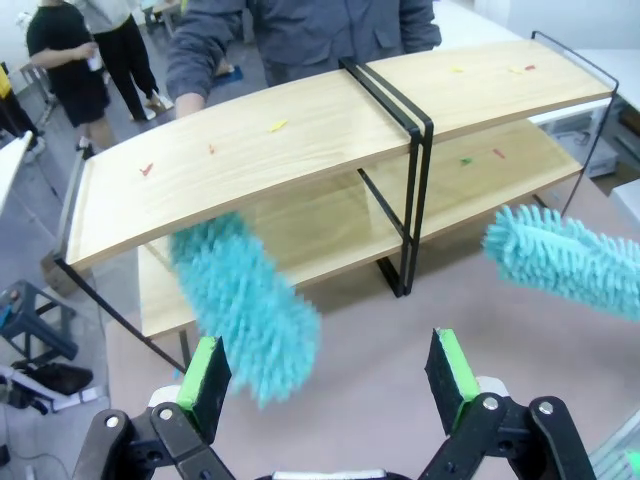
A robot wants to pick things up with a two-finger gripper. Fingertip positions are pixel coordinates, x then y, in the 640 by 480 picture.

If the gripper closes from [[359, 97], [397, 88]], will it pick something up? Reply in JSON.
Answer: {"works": true}

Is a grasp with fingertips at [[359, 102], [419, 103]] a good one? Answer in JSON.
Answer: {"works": true}

